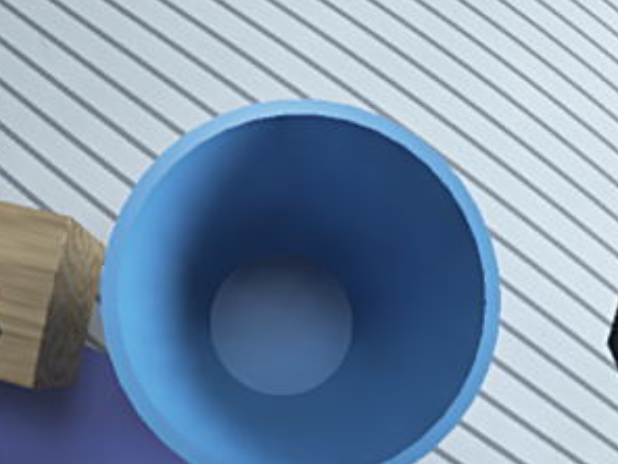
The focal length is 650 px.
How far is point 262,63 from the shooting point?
0.715 ft

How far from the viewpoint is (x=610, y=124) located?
8.92 inches

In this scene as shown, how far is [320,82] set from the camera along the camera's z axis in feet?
0.716

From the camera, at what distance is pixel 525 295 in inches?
8.26

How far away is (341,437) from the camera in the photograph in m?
0.130
